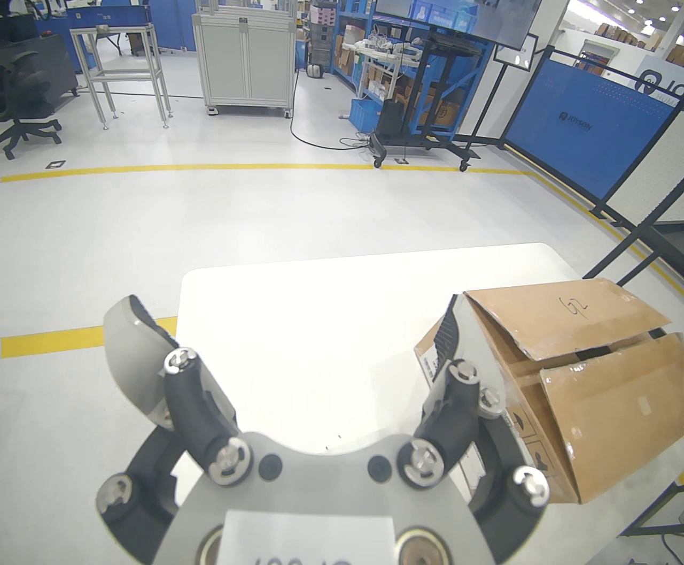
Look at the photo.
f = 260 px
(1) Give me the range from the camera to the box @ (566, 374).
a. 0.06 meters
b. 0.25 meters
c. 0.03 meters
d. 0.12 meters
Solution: b.
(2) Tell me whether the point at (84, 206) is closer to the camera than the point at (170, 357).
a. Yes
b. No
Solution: b.
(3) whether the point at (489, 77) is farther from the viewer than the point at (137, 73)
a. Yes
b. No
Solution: a.
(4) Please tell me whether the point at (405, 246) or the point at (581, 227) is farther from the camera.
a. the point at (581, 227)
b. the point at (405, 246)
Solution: a.
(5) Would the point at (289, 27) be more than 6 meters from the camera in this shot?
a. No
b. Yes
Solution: a.
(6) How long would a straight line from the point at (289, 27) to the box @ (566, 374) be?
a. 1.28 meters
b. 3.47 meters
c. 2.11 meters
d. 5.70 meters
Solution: b.
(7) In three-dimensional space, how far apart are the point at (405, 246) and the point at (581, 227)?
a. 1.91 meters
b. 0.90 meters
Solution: a.
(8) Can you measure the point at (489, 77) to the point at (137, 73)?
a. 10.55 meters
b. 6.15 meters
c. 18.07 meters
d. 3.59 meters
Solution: d.
